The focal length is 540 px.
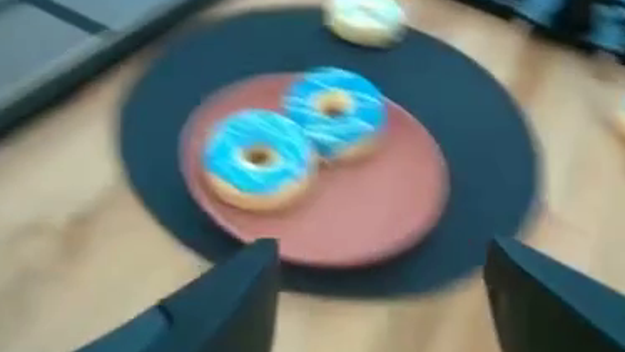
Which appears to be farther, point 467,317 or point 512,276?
point 467,317

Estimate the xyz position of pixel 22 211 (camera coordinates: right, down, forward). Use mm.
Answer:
(-206, 25, 394)

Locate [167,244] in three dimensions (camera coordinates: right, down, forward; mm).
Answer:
(-101, 48, 387)

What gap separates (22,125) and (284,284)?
257mm

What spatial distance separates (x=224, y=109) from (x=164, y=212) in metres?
0.099

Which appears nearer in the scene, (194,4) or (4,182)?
(4,182)

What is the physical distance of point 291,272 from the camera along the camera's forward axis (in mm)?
377

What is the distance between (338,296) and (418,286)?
0.059 meters

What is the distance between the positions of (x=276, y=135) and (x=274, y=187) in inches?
1.83

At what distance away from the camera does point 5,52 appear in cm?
192.2

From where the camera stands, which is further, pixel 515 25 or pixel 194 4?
pixel 515 25

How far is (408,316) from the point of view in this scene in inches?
14.59

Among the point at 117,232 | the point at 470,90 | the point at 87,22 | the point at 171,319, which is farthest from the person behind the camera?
the point at 87,22

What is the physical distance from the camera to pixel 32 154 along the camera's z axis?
432mm

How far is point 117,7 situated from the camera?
7.197ft

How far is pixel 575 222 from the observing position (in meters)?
0.450

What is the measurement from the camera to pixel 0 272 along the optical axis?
1.176 feet

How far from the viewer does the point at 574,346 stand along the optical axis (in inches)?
2.86

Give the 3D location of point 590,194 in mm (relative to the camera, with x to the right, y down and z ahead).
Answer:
(252, 17, 477)

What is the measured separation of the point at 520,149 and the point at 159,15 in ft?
1.251

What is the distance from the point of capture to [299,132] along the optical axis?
0.418 metres

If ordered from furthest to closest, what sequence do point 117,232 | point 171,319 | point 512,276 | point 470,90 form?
1. point 470,90
2. point 117,232
3. point 512,276
4. point 171,319

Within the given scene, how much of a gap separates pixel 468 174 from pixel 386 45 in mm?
200
